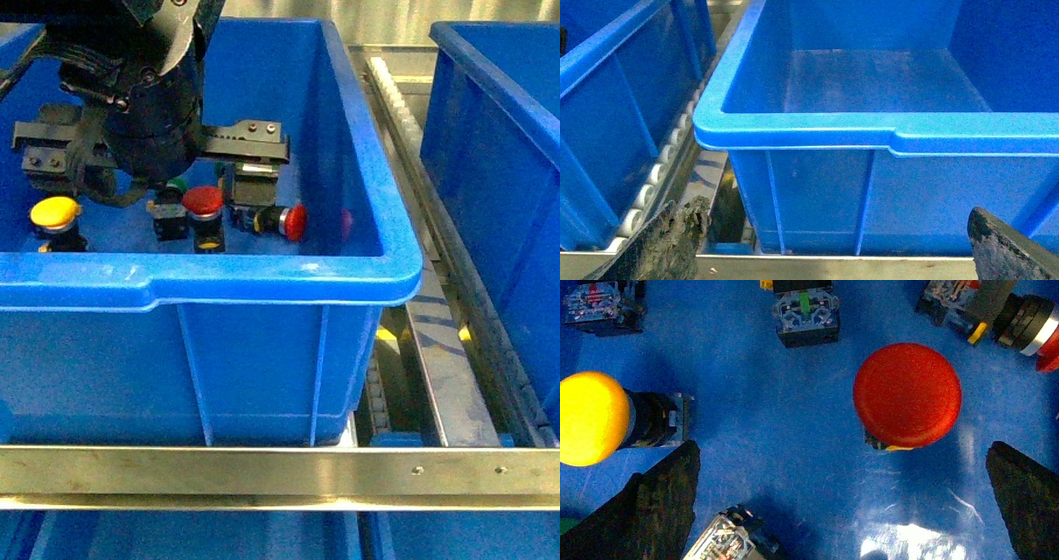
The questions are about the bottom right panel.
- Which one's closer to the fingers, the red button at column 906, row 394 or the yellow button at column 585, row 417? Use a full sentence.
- Looking at the red button at column 906, row 394 and the yellow button at column 585, row 417, the one closer to the robot's fingers is the red button.
